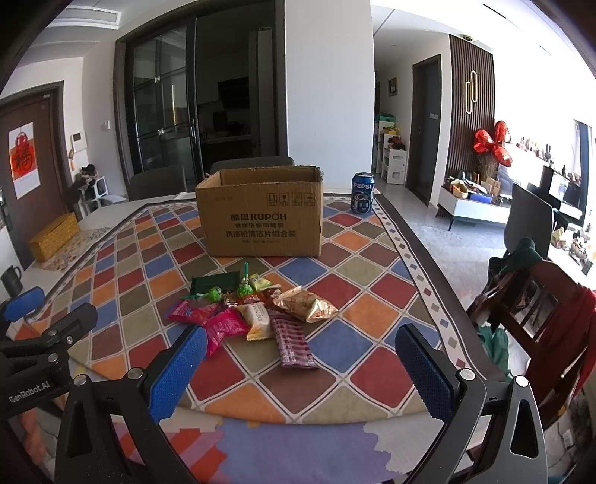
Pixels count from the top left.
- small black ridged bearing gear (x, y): not in this picture
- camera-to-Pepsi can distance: 59 centimeters
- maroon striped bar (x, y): (292, 341)
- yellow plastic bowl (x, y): not in view
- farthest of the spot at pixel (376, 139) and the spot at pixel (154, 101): the spot at pixel (376, 139)
